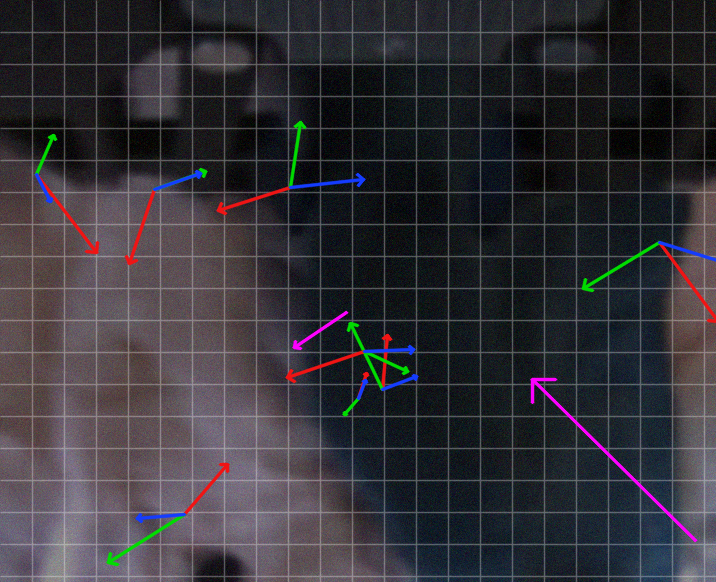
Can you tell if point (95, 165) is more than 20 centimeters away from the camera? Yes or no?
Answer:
No
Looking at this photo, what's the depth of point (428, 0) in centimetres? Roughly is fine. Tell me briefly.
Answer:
6 centimeters or so.
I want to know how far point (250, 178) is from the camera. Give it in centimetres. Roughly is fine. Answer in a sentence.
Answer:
The depth is 11 centimeters.
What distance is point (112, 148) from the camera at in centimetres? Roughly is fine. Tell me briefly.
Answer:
About 9 centimeters from the camera.
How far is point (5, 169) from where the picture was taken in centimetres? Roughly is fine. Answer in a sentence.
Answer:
It's roughly 13 centimeters from the lens.
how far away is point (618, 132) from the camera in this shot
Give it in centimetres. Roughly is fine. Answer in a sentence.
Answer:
I'd estimate 9 centimeters.
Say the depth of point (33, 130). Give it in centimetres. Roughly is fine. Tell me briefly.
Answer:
8 centimeters or so.
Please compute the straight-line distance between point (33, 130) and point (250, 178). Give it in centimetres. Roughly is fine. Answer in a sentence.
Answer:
I get 4 centimeters.
